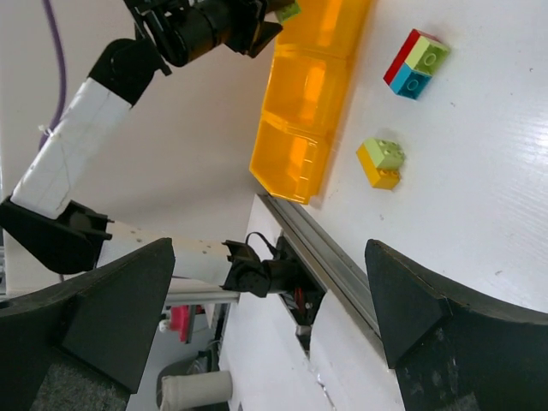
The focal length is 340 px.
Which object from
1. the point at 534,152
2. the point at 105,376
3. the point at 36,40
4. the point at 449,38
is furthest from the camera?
the point at 36,40

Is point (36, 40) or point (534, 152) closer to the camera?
point (534, 152)

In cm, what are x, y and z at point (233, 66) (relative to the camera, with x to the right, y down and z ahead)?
(-10.5, -29.8, 73.0)

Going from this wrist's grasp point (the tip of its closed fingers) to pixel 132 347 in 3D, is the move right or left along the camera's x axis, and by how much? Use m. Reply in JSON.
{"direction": "left", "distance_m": 0.043}

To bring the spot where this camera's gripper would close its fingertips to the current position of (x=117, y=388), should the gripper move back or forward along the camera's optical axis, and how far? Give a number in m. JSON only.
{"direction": "back", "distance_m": 0.049}

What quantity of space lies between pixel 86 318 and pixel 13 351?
0.87 inches

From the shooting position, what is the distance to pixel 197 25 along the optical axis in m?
0.399

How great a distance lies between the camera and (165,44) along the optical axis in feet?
1.285

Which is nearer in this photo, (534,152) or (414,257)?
(534,152)

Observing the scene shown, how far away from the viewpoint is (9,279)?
75.1cm

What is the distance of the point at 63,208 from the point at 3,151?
36.5cm

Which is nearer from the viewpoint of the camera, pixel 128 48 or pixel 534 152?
pixel 534 152

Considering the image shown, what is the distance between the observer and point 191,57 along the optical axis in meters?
0.408

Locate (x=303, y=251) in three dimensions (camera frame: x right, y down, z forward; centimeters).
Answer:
(4.1, 9.0, 63.1)

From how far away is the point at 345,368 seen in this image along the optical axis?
484mm

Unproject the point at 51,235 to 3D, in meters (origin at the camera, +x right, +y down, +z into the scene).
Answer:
(-0.285, 0.041, 0.413)

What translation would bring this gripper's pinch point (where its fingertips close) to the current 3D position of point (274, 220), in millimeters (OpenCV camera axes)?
(-10, 20, 601)

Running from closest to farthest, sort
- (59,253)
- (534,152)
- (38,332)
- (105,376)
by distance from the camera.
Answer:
(38,332)
(105,376)
(534,152)
(59,253)

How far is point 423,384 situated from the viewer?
0.287 feet

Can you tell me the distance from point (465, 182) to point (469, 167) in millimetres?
16

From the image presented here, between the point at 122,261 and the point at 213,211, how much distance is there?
754mm

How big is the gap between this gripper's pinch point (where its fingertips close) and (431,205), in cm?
28.3

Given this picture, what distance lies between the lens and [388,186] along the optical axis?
1.390ft

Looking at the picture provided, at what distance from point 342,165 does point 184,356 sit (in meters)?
2.768

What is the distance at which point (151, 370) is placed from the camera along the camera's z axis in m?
2.704

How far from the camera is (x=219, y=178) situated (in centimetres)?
82.5

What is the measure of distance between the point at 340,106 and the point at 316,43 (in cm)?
18.4
